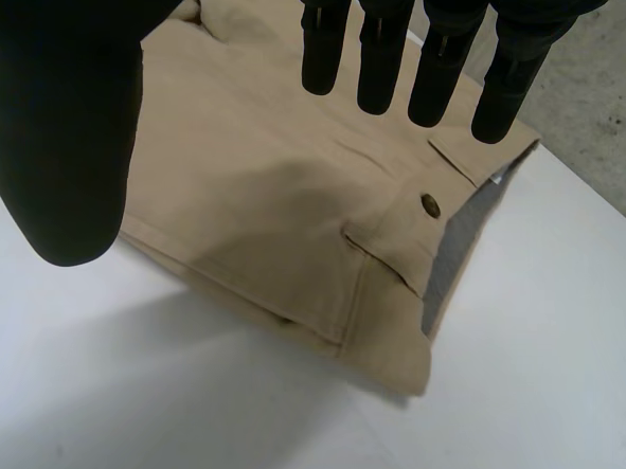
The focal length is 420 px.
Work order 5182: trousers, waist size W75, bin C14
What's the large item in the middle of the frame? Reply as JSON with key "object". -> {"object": "tan garment"}
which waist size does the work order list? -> The work order lists waist size W75.
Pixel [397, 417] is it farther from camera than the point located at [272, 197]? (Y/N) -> N.
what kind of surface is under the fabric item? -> Smooth white surface
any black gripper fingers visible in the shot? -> Yes
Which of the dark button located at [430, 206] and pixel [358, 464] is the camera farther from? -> The dark button located at [430, 206].
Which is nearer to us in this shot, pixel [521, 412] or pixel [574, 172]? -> Pixel [521, 412].
